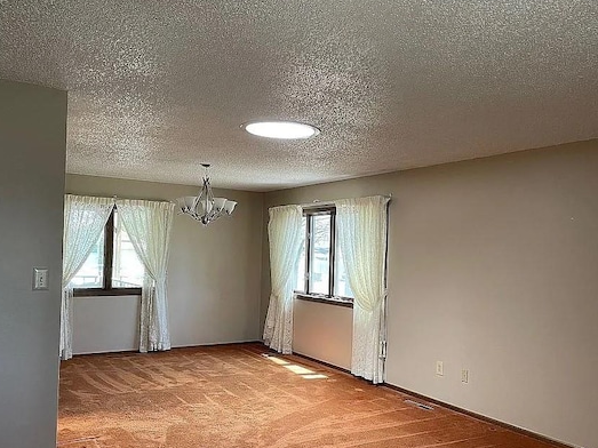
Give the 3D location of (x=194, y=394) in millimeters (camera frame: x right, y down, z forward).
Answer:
(-947, 1558, 5386)

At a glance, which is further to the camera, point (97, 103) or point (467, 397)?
point (467, 397)

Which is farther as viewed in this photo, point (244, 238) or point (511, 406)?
point (244, 238)

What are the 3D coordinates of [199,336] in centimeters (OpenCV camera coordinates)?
(-134, 152, 798)

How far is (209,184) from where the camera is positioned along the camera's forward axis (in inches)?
302

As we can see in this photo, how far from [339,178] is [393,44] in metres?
4.32

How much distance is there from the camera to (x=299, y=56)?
2.58 meters

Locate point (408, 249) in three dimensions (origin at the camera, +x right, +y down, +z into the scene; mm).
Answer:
(1069, 251, 5717)

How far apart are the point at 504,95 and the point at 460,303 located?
8.13 ft

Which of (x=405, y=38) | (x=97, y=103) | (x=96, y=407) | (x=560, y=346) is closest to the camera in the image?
(x=405, y=38)

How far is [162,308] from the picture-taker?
24.7ft

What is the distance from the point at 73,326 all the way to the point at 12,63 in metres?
4.87

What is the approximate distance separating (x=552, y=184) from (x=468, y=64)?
213 centimetres

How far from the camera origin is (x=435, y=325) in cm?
534

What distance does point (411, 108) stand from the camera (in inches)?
132

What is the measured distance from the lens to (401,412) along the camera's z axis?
16.2 feet

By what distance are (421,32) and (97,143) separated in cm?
342

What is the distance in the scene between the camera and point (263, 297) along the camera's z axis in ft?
27.6

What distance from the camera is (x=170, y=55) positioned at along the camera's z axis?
2627 mm

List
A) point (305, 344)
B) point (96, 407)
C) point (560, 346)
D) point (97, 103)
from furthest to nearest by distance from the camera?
1. point (305, 344)
2. point (96, 407)
3. point (560, 346)
4. point (97, 103)

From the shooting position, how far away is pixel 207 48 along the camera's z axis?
2.52 metres

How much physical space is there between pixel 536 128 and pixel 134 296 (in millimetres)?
5395

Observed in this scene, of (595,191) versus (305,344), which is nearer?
(595,191)
